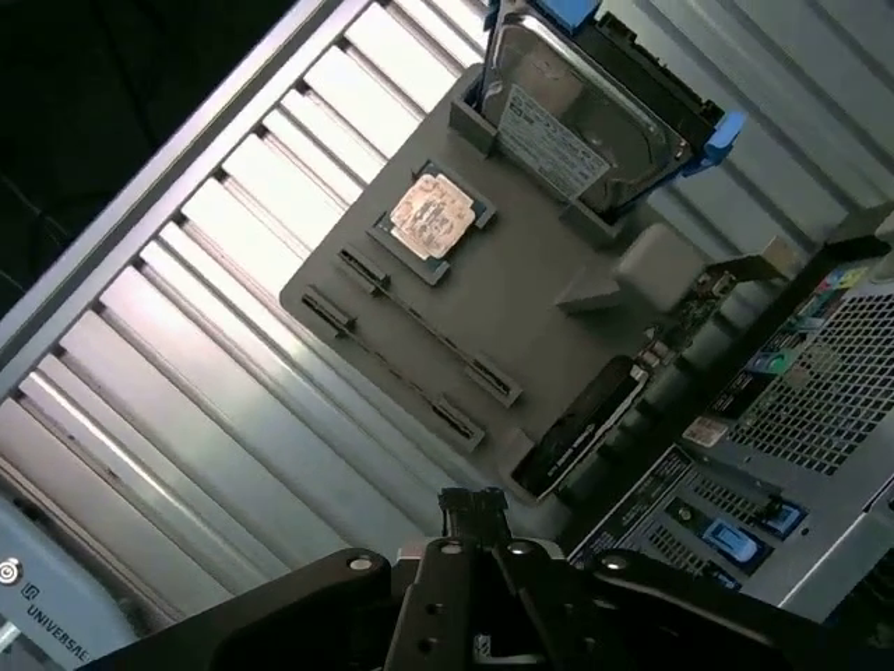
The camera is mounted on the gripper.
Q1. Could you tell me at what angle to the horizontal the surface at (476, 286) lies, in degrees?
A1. 1 deg

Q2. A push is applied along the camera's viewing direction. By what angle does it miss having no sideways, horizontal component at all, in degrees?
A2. 1 deg

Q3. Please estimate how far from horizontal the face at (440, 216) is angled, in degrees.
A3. 1 deg

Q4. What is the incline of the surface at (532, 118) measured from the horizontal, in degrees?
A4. 89 deg

